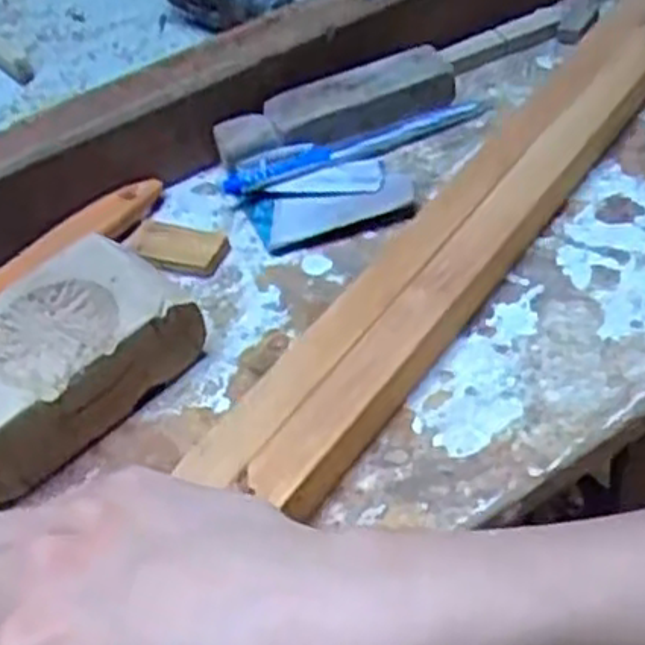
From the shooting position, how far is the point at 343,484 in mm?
323

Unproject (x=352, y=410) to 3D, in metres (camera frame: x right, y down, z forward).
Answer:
(0.010, 0.029, 0.316)

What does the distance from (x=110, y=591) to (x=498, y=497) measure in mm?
129

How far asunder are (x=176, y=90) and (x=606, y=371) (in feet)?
0.742

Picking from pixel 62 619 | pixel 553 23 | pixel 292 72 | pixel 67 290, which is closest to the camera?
pixel 62 619

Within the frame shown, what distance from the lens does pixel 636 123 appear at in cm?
43.2

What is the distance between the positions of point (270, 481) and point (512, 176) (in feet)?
0.559

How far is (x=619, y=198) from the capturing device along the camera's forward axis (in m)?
0.398

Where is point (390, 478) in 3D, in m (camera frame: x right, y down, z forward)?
(0.023, 0.053, 0.323)

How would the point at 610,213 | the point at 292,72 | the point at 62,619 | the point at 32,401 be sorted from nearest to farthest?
1. the point at 62,619
2. the point at 32,401
3. the point at 610,213
4. the point at 292,72

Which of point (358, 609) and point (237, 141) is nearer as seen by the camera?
point (358, 609)

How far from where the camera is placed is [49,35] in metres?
0.590

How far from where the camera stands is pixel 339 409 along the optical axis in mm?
319

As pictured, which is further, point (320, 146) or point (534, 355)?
point (320, 146)

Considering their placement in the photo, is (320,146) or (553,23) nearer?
(320,146)

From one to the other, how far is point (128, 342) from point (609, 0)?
35.4 cm

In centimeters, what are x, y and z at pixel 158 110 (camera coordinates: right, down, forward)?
(-7.4, -9.6, 42.5)

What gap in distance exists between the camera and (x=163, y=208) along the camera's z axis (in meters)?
0.448

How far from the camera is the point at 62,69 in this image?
21.82 inches

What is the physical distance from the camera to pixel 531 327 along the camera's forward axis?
0.358 m

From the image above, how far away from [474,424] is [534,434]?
2.1 cm

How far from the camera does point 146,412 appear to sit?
0.358 m

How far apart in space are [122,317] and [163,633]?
132 mm
